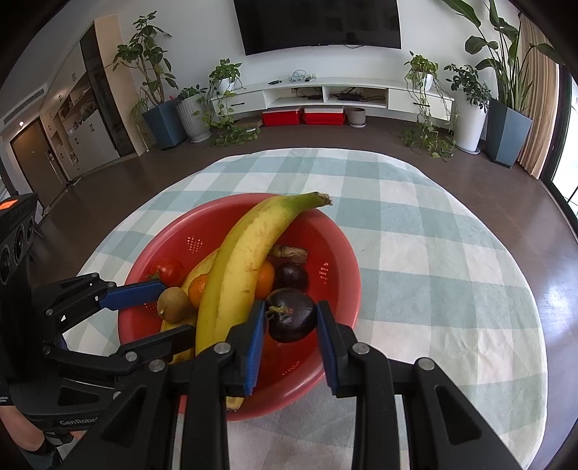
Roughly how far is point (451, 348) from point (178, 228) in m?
0.278

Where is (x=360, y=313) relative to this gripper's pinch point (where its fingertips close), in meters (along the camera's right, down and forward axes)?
(0.059, 0.017, 0.047)

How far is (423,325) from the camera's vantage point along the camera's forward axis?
0.516 ft

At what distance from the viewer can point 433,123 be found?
1382mm

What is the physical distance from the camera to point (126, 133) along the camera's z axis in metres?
1.995

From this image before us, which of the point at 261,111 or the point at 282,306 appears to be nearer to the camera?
the point at 282,306

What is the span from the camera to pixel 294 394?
9.7 cm

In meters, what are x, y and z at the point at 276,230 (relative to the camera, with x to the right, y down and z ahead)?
(-0.010, -0.016, 0.171)

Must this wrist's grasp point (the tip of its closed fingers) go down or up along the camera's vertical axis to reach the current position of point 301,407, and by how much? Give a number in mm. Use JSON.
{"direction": "down", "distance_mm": 78}

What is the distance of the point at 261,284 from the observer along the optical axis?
0.589ft

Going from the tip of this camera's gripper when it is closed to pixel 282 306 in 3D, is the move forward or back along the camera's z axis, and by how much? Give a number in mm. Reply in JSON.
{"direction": "back", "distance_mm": 19}

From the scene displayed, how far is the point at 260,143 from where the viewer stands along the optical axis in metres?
1.591

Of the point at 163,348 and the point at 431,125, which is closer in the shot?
the point at 163,348

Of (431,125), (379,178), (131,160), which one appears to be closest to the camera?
(379,178)

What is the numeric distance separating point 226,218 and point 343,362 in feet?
0.594

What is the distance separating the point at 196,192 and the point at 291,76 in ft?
5.945

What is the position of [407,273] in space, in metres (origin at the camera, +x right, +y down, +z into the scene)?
(0.114, 0.022, 0.193)

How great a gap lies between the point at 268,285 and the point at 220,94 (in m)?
2.067

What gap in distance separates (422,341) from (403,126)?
6.706 ft

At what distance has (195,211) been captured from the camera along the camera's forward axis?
210 millimetres

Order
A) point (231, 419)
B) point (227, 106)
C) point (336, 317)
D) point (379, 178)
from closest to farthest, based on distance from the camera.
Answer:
point (231, 419) < point (336, 317) < point (379, 178) < point (227, 106)

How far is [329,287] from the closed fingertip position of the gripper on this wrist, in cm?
4.2

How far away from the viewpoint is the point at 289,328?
0.350 feet

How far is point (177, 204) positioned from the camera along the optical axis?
1.072 feet

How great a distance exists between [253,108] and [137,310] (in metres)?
1.924

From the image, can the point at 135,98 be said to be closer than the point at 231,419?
No

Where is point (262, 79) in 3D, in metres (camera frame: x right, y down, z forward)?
(-0.258, -1.596, 1.602)
